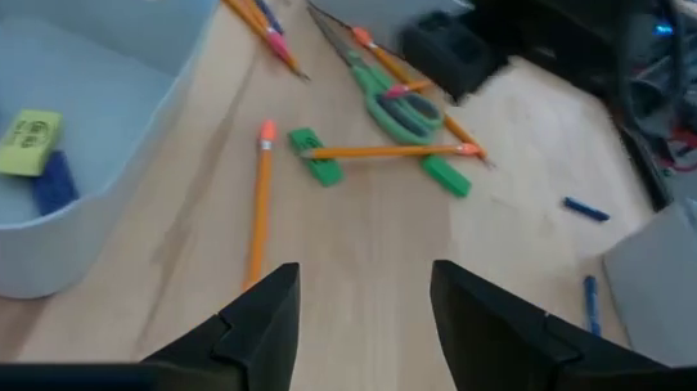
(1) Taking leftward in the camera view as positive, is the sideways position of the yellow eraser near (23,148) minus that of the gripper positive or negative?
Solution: positive
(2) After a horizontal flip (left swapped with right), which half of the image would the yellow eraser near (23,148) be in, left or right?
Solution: right
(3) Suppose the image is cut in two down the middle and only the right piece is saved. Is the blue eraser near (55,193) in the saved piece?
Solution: no
